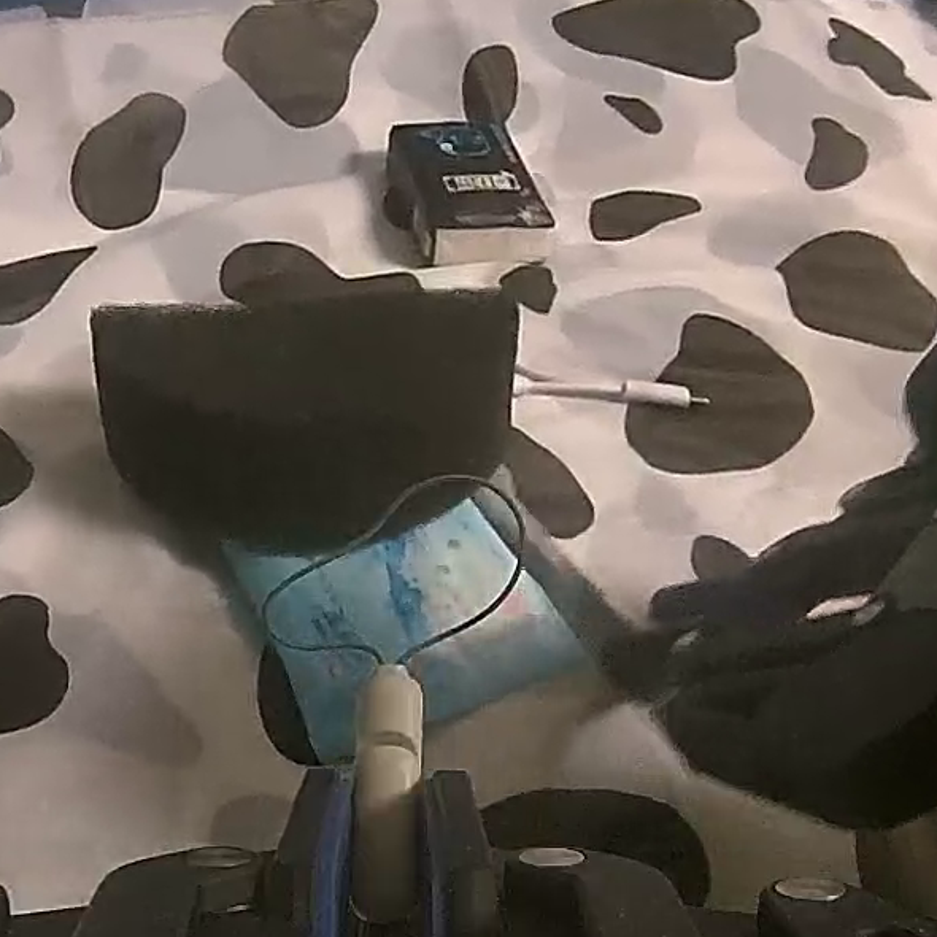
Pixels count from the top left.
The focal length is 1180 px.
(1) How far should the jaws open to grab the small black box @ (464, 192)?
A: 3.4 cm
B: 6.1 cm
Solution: B
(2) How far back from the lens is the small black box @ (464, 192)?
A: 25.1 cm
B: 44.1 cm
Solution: B
